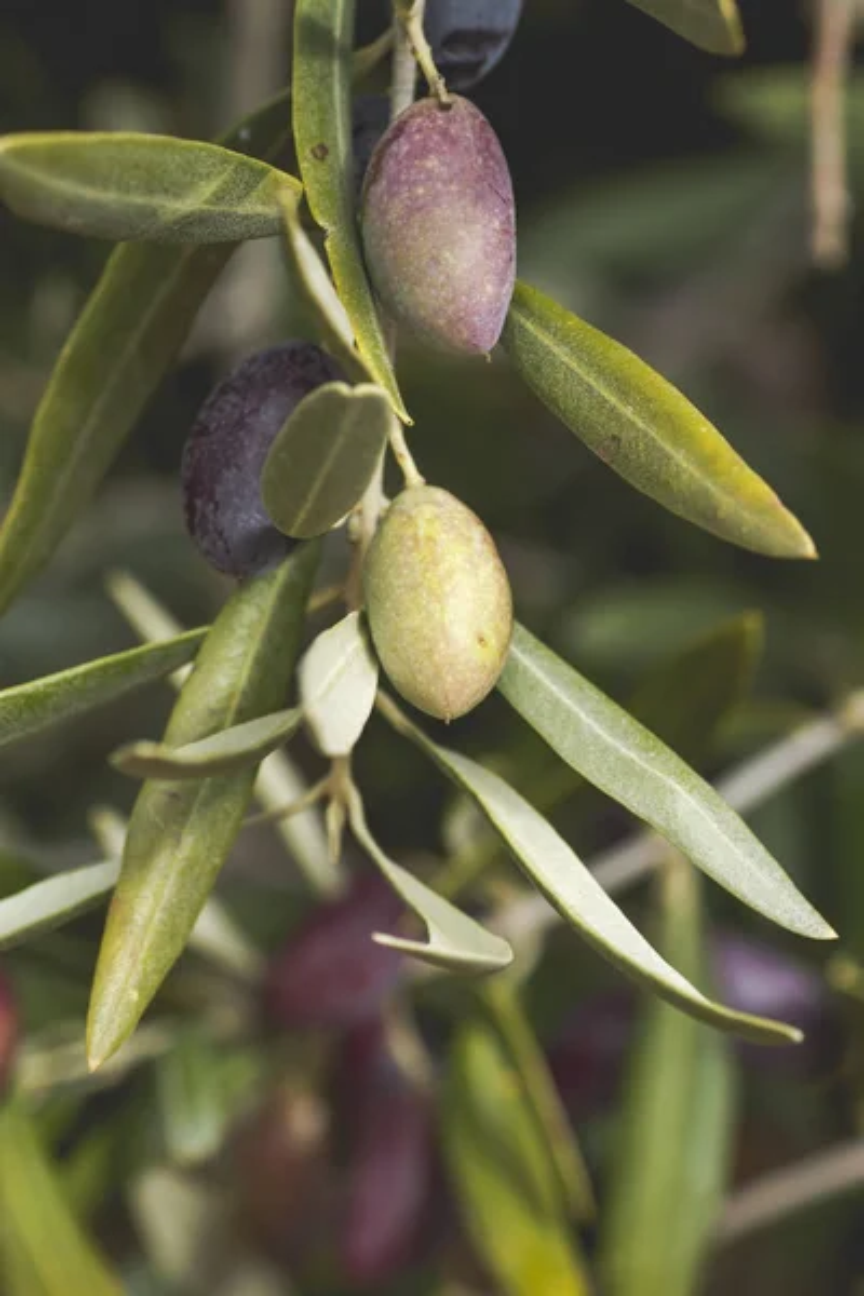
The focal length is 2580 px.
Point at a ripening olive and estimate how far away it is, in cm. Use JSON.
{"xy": [441, 225], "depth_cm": 21.6}
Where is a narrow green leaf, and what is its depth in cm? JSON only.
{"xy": [195, 808], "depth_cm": 24.4}
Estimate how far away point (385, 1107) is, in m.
0.36
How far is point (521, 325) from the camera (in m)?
0.23
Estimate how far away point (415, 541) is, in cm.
22.1
